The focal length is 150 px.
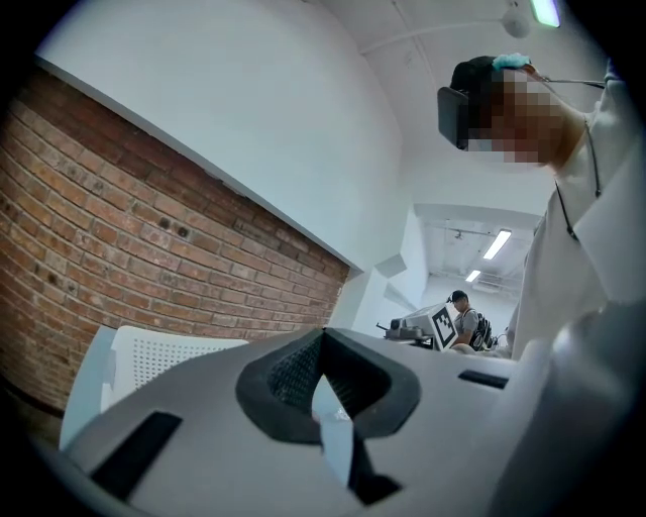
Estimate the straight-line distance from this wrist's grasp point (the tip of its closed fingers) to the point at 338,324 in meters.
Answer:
1.074

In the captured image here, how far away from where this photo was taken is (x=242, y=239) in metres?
0.581

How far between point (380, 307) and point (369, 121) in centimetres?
153.8

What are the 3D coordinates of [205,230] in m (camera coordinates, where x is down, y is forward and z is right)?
(-0.089, 0.471, -0.422)

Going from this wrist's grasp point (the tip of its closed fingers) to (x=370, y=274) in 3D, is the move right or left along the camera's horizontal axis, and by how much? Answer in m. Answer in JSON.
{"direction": "right", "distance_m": 0.346}

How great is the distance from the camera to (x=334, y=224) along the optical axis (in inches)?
30.38

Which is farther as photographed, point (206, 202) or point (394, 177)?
point (394, 177)

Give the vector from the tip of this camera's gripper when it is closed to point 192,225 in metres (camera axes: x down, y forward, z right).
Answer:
(-0.157, 0.324, -0.461)

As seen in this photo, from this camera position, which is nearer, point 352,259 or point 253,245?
point 253,245

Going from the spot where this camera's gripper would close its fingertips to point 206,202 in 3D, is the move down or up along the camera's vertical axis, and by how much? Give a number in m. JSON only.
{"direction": "up", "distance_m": 0.243}

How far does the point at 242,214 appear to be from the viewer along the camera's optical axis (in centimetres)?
56.2

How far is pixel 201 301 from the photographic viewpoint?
488 millimetres

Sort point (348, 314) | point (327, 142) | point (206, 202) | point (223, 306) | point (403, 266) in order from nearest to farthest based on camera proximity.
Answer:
point (206, 202) < point (223, 306) < point (327, 142) < point (348, 314) < point (403, 266)

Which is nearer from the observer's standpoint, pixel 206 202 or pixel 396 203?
pixel 206 202

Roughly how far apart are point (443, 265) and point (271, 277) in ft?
17.717

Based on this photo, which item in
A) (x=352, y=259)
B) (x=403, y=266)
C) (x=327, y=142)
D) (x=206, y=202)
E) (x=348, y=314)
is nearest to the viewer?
(x=206, y=202)

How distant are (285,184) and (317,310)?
31.41 inches

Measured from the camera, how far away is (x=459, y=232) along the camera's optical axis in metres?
2.358

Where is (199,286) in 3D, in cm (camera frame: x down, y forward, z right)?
(11.6, 47.9, -46.2)

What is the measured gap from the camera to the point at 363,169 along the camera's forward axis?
895 millimetres

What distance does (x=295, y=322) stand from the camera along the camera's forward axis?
0.864m

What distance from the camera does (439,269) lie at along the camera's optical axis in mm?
4567

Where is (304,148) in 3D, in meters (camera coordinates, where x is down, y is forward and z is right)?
(-0.443, 0.558, -0.075)

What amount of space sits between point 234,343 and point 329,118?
102.0 centimetres

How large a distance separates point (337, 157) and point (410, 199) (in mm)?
770

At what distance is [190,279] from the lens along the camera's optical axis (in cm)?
45.2

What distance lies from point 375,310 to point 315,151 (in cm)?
125.4
